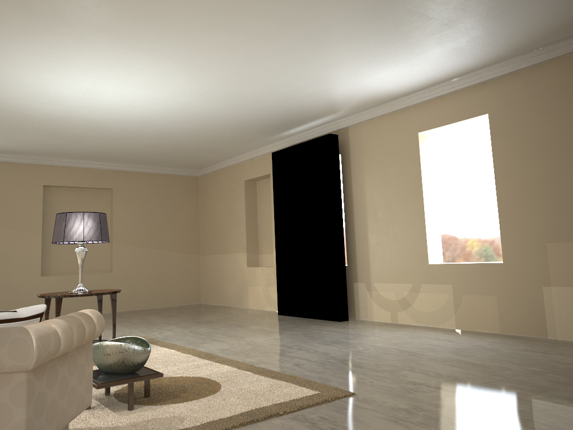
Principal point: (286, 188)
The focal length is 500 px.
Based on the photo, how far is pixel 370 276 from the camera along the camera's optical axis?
5.53 metres

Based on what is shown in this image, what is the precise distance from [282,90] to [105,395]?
3.16m

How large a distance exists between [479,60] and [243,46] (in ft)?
6.83

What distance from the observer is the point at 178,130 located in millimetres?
6231

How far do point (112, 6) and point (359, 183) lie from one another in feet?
11.2

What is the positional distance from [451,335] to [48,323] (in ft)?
11.6

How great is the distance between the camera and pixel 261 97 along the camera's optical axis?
5.09 metres

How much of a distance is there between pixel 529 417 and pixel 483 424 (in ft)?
0.76

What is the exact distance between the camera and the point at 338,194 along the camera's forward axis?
5.73 metres

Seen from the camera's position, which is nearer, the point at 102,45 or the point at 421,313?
the point at 102,45

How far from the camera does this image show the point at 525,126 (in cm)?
421

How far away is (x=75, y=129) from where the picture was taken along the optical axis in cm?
599

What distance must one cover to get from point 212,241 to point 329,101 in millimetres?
4008

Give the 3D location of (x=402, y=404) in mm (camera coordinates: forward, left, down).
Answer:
(2412, -563, 1051)

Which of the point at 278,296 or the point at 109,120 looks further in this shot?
the point at 278,296

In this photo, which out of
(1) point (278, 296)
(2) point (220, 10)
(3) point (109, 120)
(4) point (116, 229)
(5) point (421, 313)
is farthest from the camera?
(4) point (116, 229)

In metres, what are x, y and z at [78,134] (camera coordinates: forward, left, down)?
(6.22, 2.62, -0.67)

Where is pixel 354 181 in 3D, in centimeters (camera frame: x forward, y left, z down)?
(580, -80, -9)

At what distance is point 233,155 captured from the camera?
7864 millimetres

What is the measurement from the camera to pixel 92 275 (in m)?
7.59

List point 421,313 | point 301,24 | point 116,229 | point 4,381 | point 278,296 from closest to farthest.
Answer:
point 4,381 → point 301,24 → point 421,313 → point 278,296 → point 116,229

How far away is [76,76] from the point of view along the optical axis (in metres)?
4.33

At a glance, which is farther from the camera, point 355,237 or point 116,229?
point 116,229
